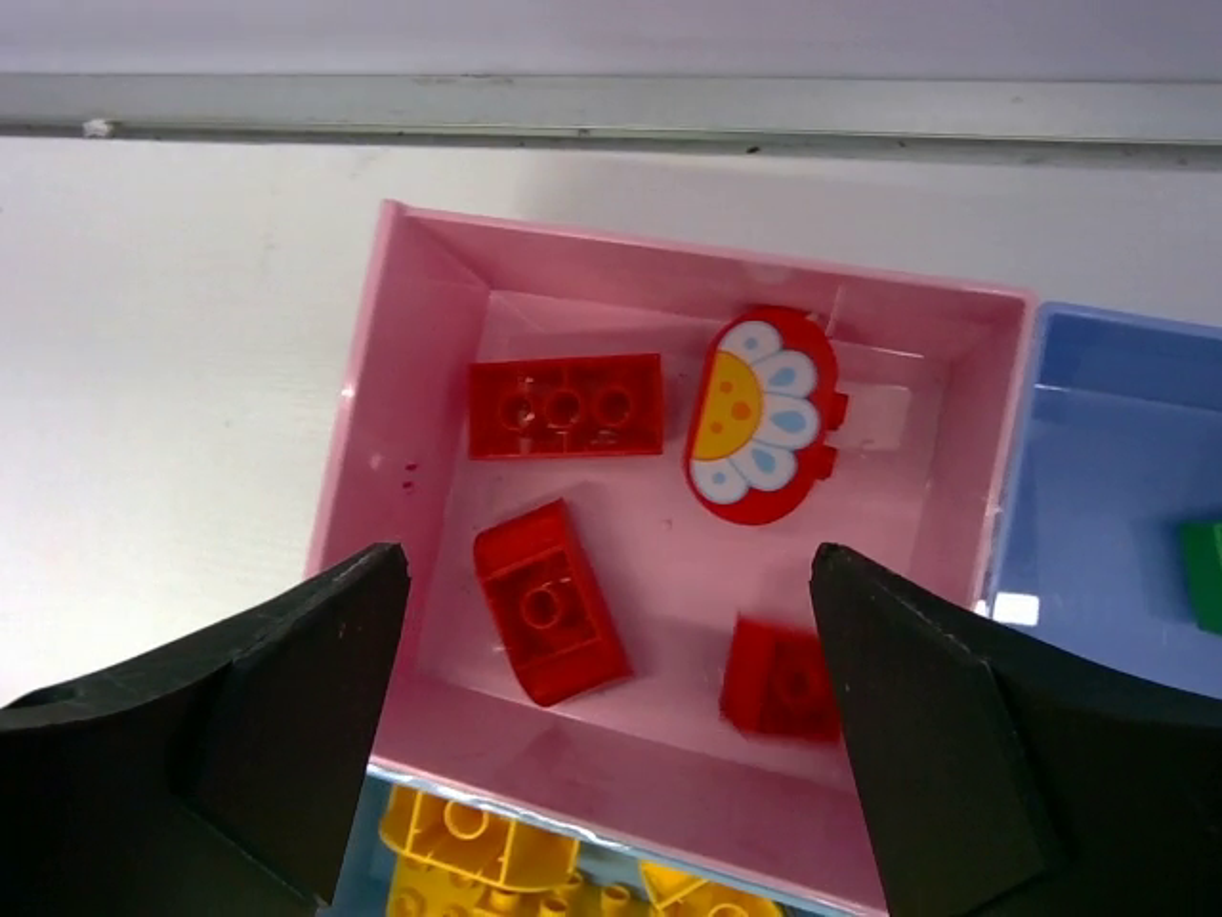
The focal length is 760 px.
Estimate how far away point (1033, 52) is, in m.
0.239
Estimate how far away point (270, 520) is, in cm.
28.5
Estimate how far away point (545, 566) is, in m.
0.243
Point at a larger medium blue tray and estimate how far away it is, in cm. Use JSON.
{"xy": [1117, 438], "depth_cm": 22.7}
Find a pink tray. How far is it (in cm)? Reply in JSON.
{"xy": [638, 763], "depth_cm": 22.8}
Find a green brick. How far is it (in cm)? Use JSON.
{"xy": [1198, 535], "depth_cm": 21.3}
